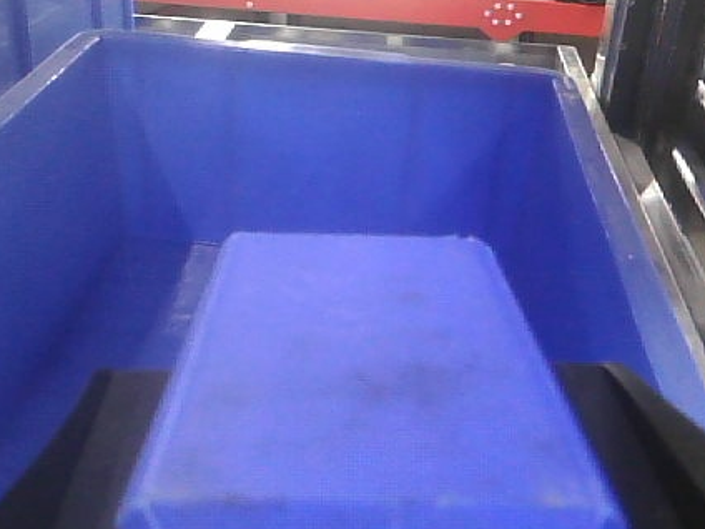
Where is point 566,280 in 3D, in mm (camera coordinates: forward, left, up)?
(464, -120, -9)

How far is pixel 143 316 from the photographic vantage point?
0.576 metres

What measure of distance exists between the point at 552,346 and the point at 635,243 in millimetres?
112

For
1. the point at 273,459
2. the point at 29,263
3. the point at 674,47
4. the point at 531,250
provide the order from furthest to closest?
1. the point at 674,47
2. the point at 531,250
3. the point at 29,263
4. the point at 273,459

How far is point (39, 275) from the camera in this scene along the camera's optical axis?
1.678 ft

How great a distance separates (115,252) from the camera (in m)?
0.637

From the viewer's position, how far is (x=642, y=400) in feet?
0.330

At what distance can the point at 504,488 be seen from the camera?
0.070 metres

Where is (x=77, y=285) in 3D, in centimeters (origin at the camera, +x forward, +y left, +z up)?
(57.2, 18.9, -1.4)

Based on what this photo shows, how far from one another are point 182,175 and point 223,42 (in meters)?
0.108

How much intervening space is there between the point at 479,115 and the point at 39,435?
1.180 ft

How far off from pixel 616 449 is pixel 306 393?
0.037m

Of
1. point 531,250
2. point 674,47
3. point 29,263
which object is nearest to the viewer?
point 29,263

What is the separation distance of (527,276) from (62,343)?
12.41 inches

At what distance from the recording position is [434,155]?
614 mm

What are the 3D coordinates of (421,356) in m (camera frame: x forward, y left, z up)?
(0.088, -0.007, -0.010)

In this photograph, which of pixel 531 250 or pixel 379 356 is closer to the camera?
pixel 379 356

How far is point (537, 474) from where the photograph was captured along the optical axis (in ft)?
0.237

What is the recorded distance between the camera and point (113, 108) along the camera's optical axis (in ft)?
1.983

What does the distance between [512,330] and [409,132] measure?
52.4 cm

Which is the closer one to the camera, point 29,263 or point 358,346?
point 358,346

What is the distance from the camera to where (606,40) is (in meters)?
0.875

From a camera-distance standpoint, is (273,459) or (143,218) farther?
(143,218)
